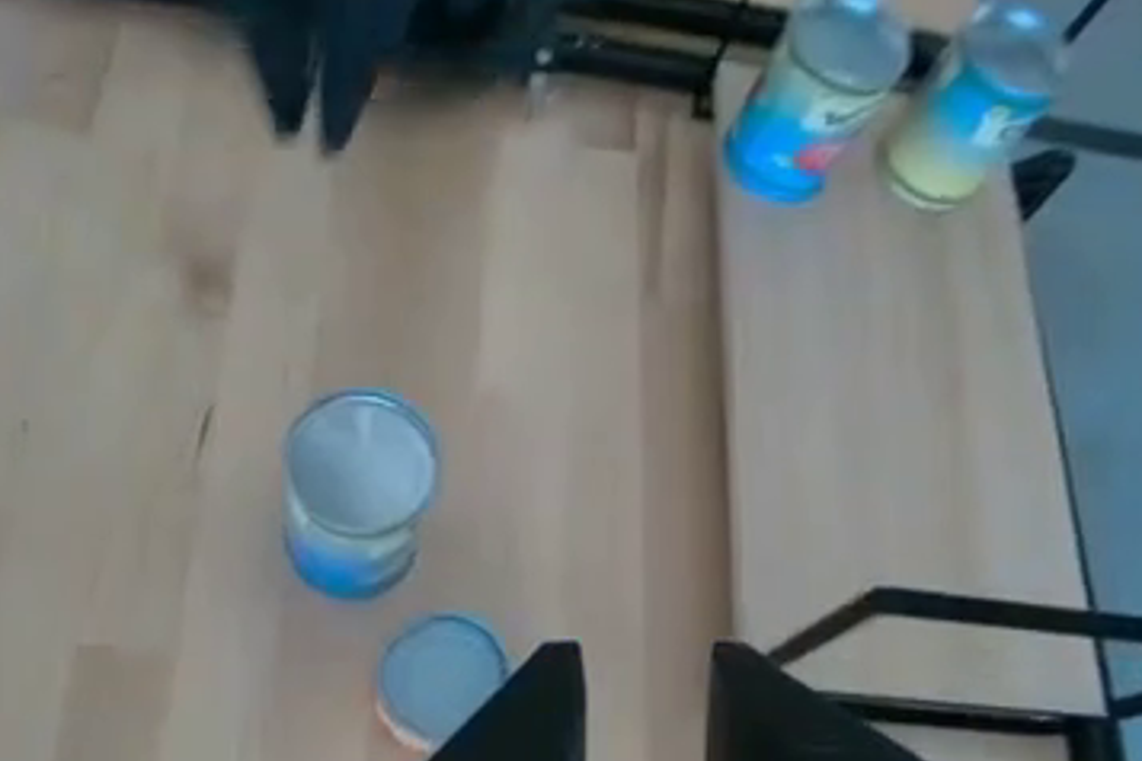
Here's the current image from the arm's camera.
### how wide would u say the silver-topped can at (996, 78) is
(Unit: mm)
59 mm or so.

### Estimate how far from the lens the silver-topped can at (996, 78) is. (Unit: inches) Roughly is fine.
22 in or so.

